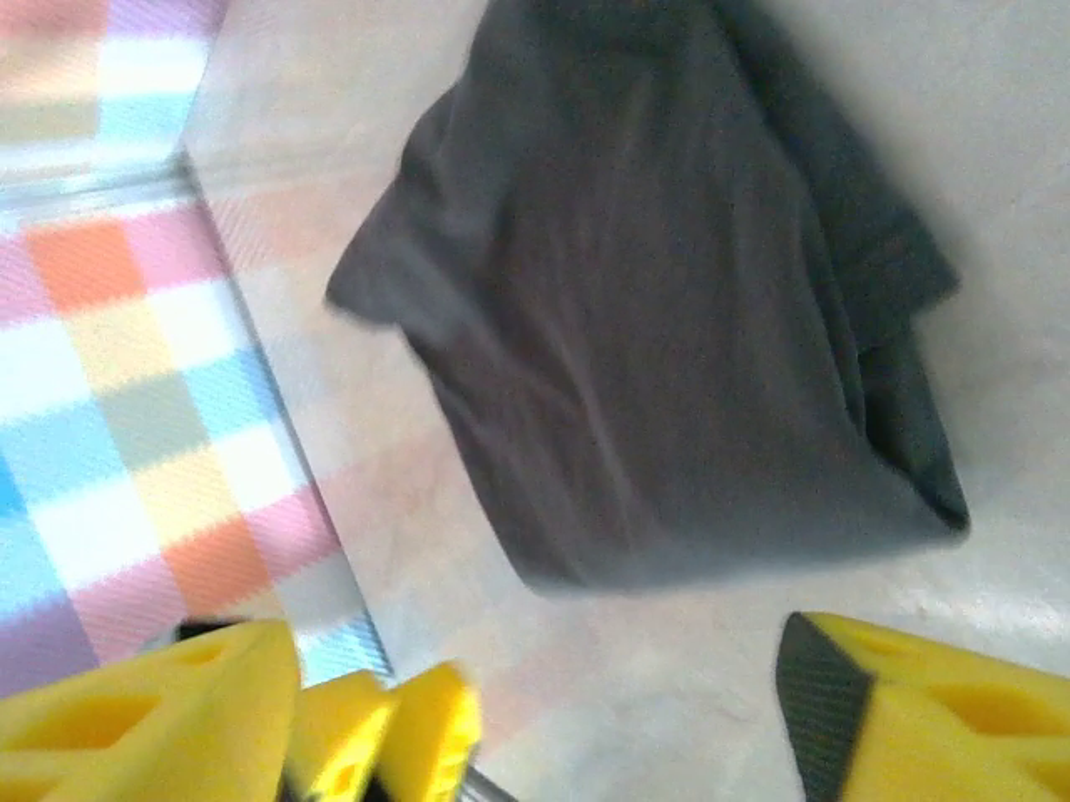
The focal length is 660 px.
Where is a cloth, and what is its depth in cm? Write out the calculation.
Location: (652, 271)
Endpoints: (473, 43), (832, 559)
Span in the image = √((832 − 473)² + (559 − 43)²) = 629 px
Actual span ≈ 19.9 cm
Depth = focal length × actual span / span in the image = 660 × 19.9 / 629 = 20.9 cm
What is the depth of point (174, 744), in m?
0.063
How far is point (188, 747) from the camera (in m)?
0.066
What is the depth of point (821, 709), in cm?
8.0
